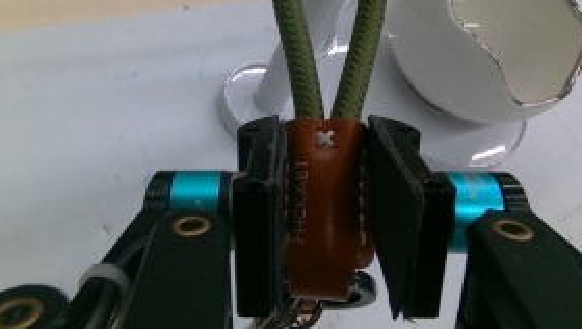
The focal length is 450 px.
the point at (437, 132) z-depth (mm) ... 317
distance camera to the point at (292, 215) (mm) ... 101
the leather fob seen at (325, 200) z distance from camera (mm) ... 101
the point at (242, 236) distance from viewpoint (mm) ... 79
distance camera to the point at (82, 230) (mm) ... 224
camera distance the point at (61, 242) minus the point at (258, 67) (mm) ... -69
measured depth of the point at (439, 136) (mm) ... 317
